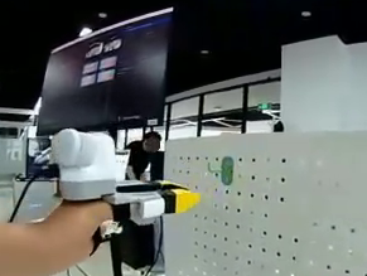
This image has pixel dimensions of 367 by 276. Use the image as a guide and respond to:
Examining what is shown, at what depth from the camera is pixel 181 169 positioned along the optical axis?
0.513m

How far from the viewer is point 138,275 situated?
7.852 ft

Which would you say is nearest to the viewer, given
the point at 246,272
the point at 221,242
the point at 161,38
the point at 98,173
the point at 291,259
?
the point at 98,173

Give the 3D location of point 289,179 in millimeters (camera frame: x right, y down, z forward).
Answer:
(136, 52, 321)

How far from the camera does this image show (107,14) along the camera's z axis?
2846 millimetres

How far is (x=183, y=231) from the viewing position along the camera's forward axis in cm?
49.7

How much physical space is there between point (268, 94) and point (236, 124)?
77.0 centimetres

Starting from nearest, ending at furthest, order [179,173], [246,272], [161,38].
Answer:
[246,272] < [179,173] < [161,38]

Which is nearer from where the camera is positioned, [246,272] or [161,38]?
[246,272]

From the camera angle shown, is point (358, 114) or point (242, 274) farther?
point (358, 114)

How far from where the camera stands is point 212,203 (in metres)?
0.436

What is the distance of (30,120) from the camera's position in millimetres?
5375

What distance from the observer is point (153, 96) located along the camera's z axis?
69.9 centimetres

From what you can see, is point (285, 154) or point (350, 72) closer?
point (285, 154)

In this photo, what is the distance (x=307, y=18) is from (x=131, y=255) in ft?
10.352

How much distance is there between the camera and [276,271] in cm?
31.8

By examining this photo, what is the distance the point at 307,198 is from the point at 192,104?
497.5 cm

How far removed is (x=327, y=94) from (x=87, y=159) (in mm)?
2897

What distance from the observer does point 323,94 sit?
8.633 feet

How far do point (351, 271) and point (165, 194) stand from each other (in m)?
0.246

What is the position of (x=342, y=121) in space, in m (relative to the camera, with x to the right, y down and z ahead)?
(1.635, -0.220, 2.440)

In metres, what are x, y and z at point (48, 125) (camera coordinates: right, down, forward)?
(-0.514, -0.064, 0.919)

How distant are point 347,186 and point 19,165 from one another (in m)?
6.013
